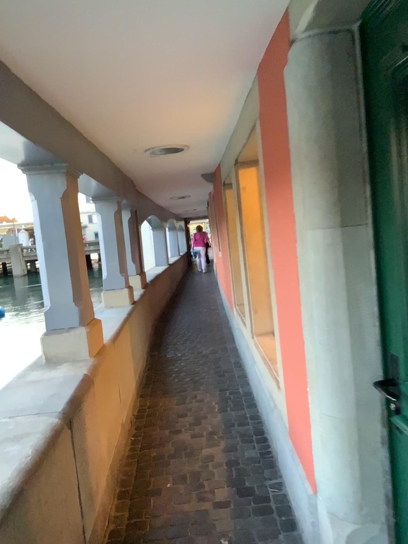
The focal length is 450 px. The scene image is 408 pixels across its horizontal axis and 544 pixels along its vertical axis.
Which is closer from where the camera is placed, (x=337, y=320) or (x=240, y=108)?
(x=337, y=320)

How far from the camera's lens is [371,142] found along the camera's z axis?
1.32m

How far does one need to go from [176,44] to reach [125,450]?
7.80 ft

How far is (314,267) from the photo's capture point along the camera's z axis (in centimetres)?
150

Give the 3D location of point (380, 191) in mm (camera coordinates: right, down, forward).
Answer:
(517, -218, 1324)

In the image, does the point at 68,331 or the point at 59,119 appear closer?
the point at 59,119

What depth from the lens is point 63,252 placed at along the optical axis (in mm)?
2654

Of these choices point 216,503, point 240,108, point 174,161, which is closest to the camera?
point 216,503

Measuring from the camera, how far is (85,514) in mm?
1896

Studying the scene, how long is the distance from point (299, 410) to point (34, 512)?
0.95m

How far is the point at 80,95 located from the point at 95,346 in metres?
1.39

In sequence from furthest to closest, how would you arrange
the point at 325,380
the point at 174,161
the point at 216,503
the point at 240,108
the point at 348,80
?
the point at 174,161 > the point at 240,108 > the point at 216,503 > the point at 325,380 > the point at 348,80

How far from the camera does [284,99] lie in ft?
5.30

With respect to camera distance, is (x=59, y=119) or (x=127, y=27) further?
(x=59, y=119)

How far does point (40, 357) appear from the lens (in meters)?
2.64

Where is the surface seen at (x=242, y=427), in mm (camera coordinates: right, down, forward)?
(268, 1101, 3107)

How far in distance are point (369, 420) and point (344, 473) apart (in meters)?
0.21

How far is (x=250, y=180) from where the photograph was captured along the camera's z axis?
3.38 metres

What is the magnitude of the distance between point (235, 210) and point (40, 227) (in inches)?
62.5

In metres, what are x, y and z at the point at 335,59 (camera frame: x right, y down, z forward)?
(0.41, -0.63, 1.39)

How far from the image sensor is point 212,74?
202 cm

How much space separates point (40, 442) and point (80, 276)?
1.30 meters

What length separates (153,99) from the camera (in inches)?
90.6
